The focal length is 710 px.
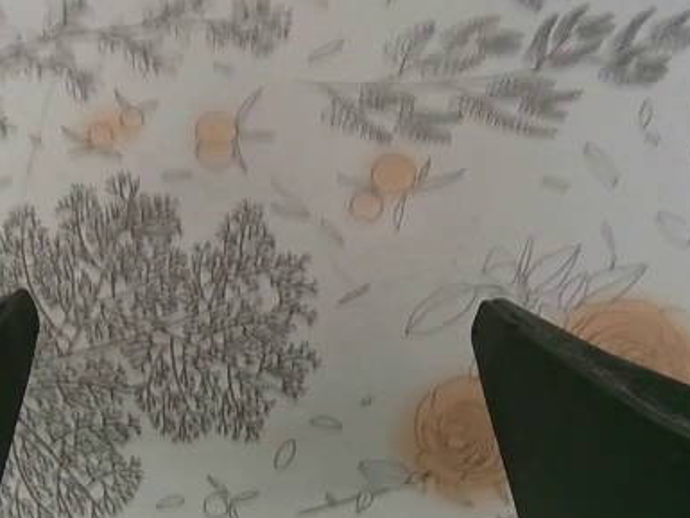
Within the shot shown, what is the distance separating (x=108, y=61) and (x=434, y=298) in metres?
0.106

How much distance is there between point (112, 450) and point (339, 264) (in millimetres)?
72

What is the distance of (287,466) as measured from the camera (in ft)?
0.559

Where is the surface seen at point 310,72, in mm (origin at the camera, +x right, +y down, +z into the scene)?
(-9, -50, 187)

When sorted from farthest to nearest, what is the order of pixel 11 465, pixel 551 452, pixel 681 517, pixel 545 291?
pixel 545 291, pixel 11 465, pixel 551 452, pixel 681 517

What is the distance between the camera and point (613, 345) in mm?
186

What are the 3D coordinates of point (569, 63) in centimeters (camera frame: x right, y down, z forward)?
(6.1, -5.4, 19.8)

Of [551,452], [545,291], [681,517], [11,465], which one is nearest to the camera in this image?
[681,517]

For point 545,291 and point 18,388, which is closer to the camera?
point 18,388

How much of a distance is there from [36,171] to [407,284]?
0.326ft

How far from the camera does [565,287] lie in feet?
0.613

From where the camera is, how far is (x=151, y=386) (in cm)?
16.9

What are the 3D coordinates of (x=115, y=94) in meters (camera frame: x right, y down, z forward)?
(-0.061, -0.044, 0.179)

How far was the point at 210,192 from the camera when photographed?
0.178 m

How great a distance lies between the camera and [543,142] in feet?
0.633

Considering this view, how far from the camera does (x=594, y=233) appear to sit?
190mm

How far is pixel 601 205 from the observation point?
19.2cm

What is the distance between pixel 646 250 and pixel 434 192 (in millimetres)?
56

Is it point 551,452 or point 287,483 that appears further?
point 287,483

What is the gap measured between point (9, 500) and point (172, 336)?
0.054 m

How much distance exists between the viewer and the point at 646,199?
194 millimetres

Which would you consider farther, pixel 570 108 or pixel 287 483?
pixel 570 108

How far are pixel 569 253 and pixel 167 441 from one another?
0.111 m
